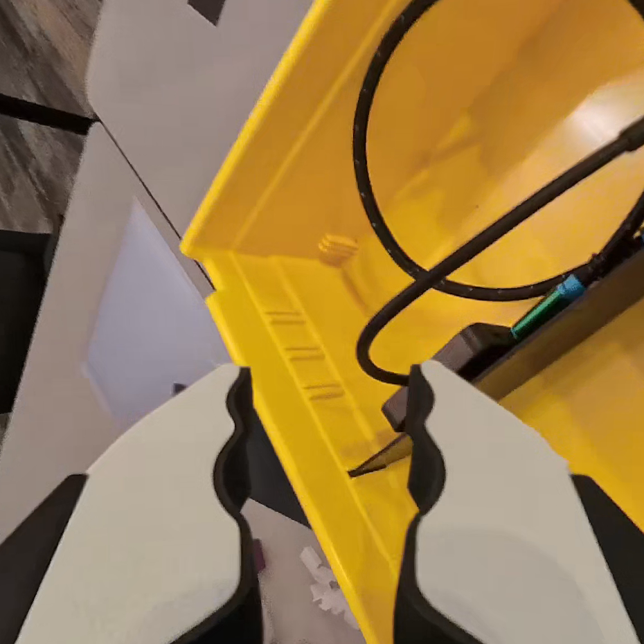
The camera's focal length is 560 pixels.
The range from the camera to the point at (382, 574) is 22.2 cm.
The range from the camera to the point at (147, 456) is 9.4 cm.
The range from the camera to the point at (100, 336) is 61.3 cm.
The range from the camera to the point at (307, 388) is 26.9 cm.
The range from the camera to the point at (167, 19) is 50.1 cm.
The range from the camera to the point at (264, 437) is 41.7 cm.
